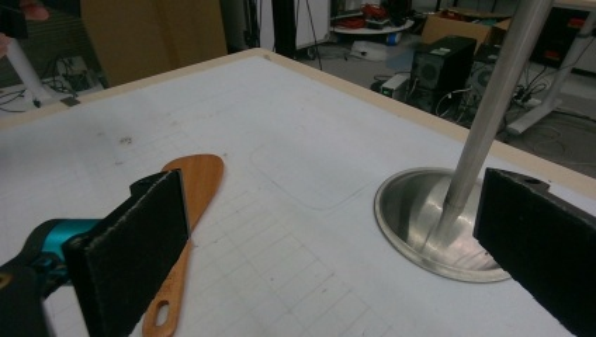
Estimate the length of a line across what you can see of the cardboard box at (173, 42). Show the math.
Real size ≈ 72.0 cm
Edge pixels: (92, 42), (225, 42)
Size in the image = 225 − 92 = 133 px
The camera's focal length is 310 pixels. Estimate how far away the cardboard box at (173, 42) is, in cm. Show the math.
Distance = focal length × real size / size in the image = 310 × 72.0 / 133 = 167.8 cm
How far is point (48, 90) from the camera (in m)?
1.847
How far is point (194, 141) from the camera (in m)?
0.428
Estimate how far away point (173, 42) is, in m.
1.761
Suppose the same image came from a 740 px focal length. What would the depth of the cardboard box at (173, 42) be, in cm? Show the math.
Distance = focal length × real size / size in the image = 740 × 72.0 / 133 = 400.6 cm
